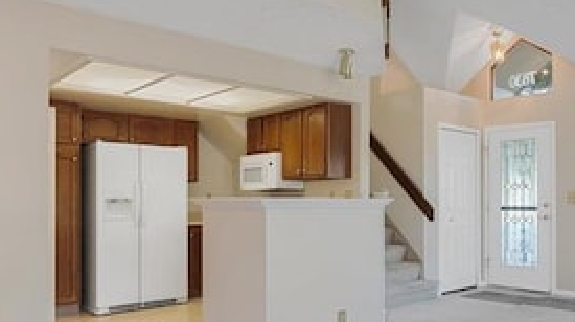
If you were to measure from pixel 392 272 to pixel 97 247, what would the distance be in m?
2.87

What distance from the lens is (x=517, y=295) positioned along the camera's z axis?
19.1ft

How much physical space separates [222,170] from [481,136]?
11.0 ft

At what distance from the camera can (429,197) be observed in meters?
6.10

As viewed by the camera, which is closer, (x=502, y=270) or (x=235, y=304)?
(x=235, y=304)

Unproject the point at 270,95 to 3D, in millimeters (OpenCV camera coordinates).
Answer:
(-99, -588, 5296)

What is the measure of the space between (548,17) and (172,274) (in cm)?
449

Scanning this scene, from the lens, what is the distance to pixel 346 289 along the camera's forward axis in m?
3.65

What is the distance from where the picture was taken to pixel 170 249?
6122mm

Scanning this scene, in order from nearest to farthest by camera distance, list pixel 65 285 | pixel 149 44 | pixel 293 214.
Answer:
pixel 293 214 → pixel 149 44 → pixel 65 285

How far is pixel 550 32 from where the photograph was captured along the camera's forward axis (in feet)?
16.3

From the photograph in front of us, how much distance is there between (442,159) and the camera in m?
6.26

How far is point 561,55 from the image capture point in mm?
5436

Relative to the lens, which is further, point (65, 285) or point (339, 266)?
point (65, 285)

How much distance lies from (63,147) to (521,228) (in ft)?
16.1

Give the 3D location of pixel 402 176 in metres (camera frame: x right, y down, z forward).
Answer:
(1.34, 0.18, 6.26)

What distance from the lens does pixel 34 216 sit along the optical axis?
3827 mm

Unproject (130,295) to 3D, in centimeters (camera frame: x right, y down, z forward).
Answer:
(-145, 133, 584)

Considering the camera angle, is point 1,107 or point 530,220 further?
point 530,220

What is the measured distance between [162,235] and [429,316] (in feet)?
9.29

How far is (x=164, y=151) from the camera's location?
20.2 ft

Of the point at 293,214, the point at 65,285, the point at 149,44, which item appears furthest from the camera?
the point at 65,285

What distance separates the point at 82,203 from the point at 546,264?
16.2 feet
